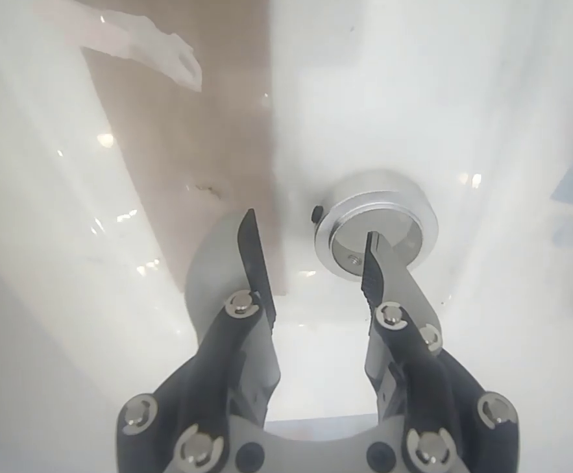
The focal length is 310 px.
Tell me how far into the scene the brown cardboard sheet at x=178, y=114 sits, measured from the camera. approx. 0.110 meters
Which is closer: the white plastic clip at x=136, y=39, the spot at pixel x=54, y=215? the white plastic clip at x=136, y=39
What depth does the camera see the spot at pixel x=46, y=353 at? approx. 0.239 meters
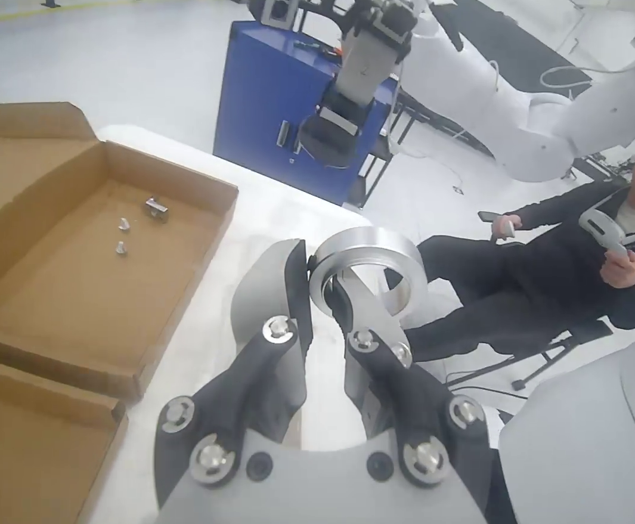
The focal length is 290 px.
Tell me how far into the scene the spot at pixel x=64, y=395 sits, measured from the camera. approx. 0.212 meters
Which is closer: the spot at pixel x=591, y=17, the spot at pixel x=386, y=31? the spot at pixel x=386, y=31
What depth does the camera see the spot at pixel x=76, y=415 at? approx. 0.238 meters
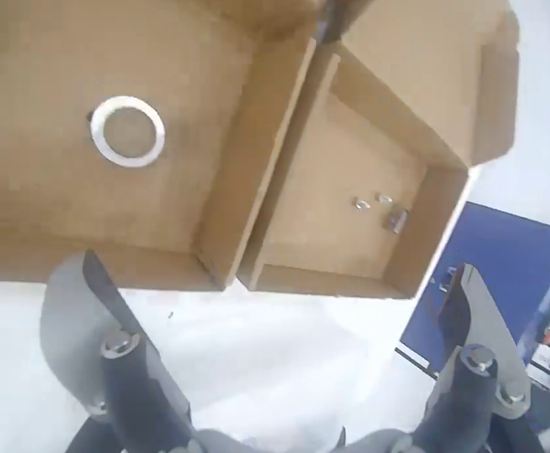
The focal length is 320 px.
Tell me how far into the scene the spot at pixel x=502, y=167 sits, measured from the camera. approx. 2.171 meters
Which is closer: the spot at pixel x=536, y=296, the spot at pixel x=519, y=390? the spot at pixel x=519, y=390
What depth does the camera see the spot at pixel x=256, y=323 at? approx. 0.389 meters
